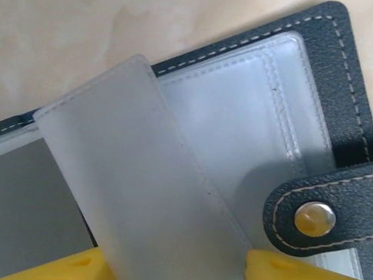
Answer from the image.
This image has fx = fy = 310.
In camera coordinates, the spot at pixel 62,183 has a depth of 9.8 centimeters.
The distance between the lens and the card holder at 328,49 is 8.1 centimeters.
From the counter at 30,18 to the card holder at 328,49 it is 9.1 centimeters.
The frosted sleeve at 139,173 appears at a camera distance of 8.3 centimeters.
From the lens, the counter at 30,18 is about 9.9 centimeters away.
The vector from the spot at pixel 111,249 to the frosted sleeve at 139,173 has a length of 2.3 centimeters.
